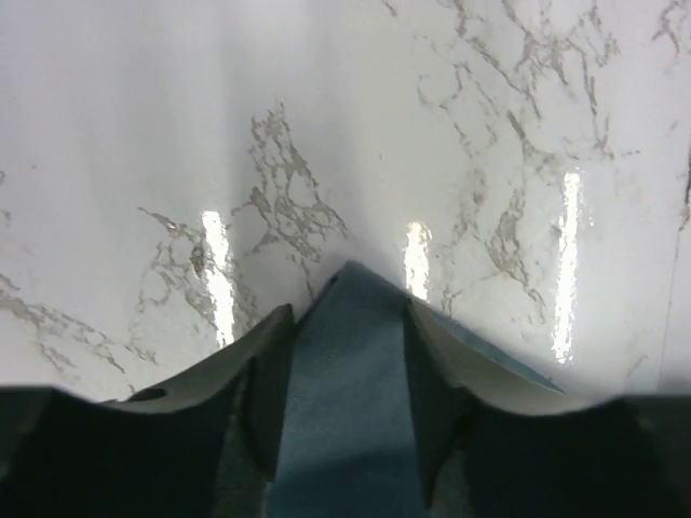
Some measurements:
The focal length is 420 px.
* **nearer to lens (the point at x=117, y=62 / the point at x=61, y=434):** the point at x=61, y=434
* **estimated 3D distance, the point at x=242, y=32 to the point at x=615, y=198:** 143 mm
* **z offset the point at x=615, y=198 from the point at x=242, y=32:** 29 mm
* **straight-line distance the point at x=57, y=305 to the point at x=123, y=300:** 22 mm
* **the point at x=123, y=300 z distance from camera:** 144 mm
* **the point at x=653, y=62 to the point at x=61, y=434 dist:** 190 mm
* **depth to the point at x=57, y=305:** 142 mm
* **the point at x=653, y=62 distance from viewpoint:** 145 mm
